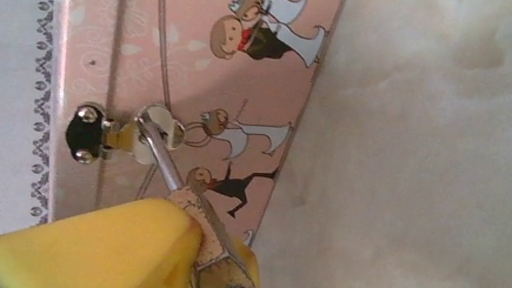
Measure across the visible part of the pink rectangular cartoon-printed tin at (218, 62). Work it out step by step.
Actual size ≈ 8.2 cm
Edges: (60, 52), (316, 69)
Size in pixels = √((316 − 60)² + (69 − 52)²) = 257 px
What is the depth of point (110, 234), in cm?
8.8
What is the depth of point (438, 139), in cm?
11.1
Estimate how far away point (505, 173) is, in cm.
9.4
